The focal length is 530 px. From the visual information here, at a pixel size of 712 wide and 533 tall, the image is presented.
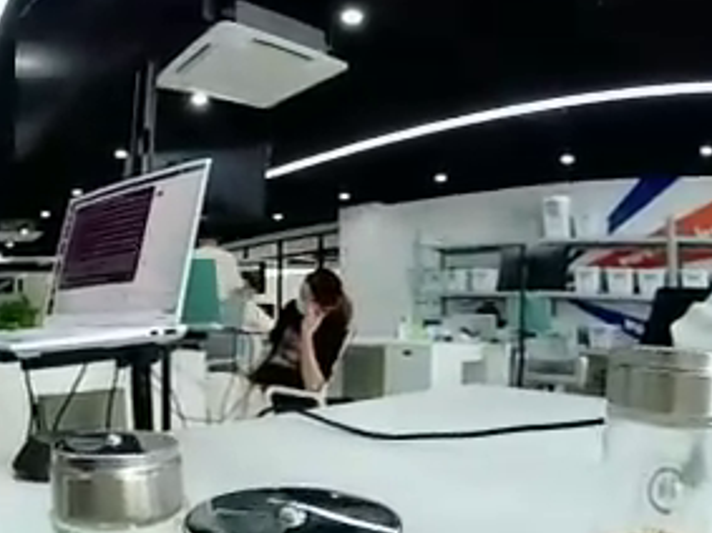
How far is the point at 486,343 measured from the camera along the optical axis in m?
3.979

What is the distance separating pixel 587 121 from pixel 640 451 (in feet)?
16.758

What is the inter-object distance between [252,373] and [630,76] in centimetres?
354.5

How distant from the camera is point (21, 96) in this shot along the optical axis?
0.877m

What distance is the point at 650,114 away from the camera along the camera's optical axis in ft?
13.752

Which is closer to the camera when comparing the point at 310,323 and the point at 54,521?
the point at 54,521

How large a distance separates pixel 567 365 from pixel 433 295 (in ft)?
6.400

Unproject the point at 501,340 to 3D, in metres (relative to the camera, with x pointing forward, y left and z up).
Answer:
(4.306, -1.222, -0.576)

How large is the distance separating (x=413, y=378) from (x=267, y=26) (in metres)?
2.386

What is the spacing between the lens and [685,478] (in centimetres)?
14.6

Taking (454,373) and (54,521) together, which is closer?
(54,521)

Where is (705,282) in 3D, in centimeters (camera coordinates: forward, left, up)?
(403.0, -312.2, 6.3)

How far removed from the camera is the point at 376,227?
5885 millimetres

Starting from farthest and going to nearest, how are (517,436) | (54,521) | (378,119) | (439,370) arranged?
(378,119) → (439,370) → (517,436) → (54,521)

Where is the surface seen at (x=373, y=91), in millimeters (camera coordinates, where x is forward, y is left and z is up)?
(4323, -173, 1485)

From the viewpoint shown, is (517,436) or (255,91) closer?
(517,436)

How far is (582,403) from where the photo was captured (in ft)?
2.861

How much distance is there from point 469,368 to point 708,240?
2653 mm

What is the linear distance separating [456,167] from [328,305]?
377.6 cm

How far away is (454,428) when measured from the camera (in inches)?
24.96

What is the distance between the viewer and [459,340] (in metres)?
3.855

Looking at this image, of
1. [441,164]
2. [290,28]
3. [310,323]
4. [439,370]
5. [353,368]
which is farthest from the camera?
[441,164]

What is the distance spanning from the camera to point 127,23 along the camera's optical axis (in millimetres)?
651
